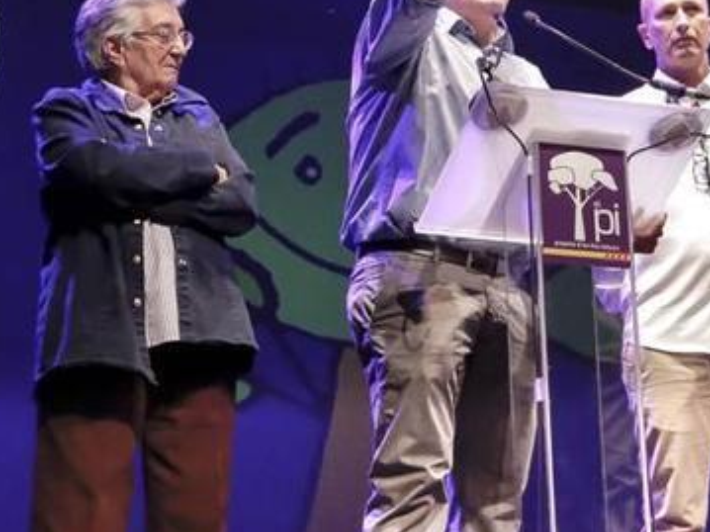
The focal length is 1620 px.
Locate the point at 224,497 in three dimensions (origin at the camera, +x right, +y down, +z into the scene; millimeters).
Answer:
(-239, 422, 2970)

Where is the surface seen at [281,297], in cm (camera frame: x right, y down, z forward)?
(-23, 10, 514)

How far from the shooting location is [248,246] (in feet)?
16.8

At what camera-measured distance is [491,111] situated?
8.58 ft

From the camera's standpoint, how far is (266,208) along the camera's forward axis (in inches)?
204

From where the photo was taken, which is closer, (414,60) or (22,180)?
(414,60)

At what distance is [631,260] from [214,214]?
0.78 m

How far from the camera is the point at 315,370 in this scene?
5.11 m

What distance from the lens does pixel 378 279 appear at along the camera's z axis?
3057mm

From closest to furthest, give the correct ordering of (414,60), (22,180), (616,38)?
(414,60)
(22,180)
(616,38)

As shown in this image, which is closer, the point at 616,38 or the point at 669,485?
the point at 669,485

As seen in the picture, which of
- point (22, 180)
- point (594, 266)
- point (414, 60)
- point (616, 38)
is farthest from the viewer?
point (616, 38)

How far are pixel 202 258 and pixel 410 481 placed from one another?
0.55 meters

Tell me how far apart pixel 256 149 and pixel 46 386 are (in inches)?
93.6

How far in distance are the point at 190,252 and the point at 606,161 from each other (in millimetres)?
779

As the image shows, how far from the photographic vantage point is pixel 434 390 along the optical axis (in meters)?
2.95

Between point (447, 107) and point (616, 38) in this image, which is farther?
point (616, 38)

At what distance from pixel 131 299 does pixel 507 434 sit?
706 mm

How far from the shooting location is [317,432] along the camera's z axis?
16.6ft

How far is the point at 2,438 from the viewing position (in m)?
4.60

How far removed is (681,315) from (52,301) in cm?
140

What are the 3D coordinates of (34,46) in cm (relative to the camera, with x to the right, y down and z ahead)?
(-97, -66, 484)

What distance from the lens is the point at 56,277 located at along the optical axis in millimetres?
2938
